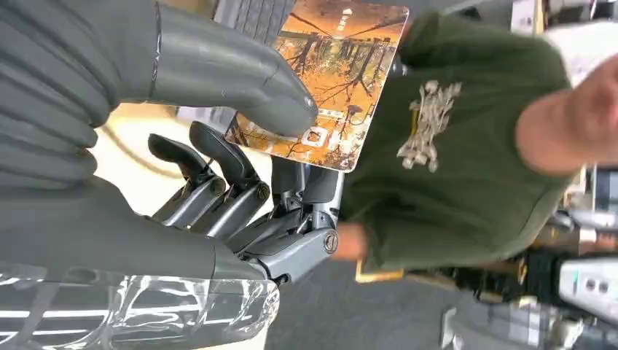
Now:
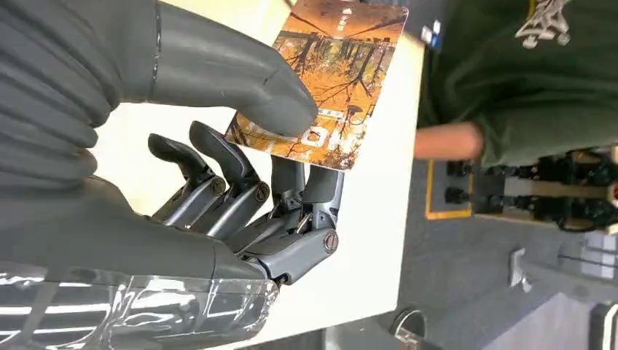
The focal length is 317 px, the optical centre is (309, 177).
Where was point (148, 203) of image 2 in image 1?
out of view
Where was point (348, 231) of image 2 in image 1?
out of view
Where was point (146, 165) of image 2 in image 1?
out of view
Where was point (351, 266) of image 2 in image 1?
out of view
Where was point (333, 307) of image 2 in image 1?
out of view
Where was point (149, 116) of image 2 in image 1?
out of view
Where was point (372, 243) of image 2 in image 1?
out of view
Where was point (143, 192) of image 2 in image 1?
out of view
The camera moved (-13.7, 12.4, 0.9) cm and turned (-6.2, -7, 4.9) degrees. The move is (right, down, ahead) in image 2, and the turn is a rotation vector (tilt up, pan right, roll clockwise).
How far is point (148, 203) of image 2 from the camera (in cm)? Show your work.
Same point in image 1: out of view, so can't triangulate
Depth by eye ≈ 25.4 cm
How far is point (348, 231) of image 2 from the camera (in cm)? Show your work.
Same point in image 1: out of view, so can't triangulate
Depth by eye ≈ 40.2 cm
